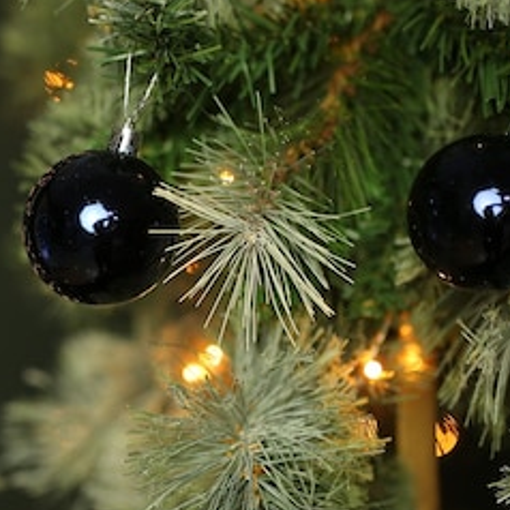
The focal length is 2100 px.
need width of the black christmas ornament at (x=99, y=226)
Report lengths in millimeters.
56 mm
Give me the depth of the black christmas ornament at (x=99, y=226). Report lengths in millimeters.
773 mm
Distance of the pine branch at (x=258, y=496) from the lens? Report lengths in millimeters.
780 mm
